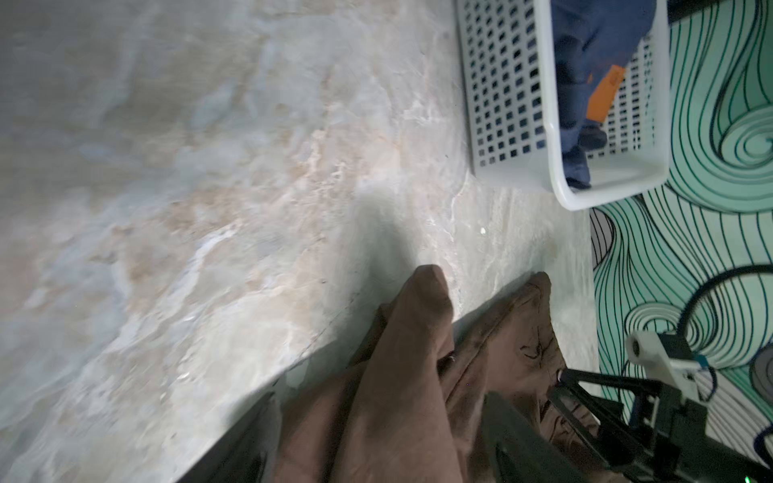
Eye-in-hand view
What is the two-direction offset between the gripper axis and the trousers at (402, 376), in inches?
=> Right: 0.6 inches, down: 2.2 inches
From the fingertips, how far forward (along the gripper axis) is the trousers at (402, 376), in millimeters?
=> 56 millimeters
